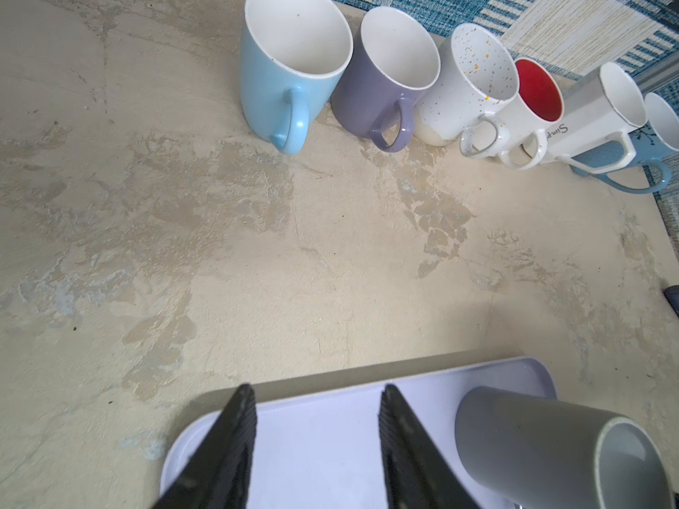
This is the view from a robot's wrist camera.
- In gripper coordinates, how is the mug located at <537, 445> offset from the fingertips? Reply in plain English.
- Move the gripper 15.9 centimeters to the right, 14.3 centimeters down and 6.7 centimeters forward.
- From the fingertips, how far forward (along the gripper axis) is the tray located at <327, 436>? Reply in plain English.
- Approximately 8.7 centimeters.
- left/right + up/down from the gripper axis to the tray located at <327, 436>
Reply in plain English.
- The sideways and vertical offset from the gripper's axis to the tray located at <327, 436> is 0.7 centimeters to the right and 16.2 centimeters down.
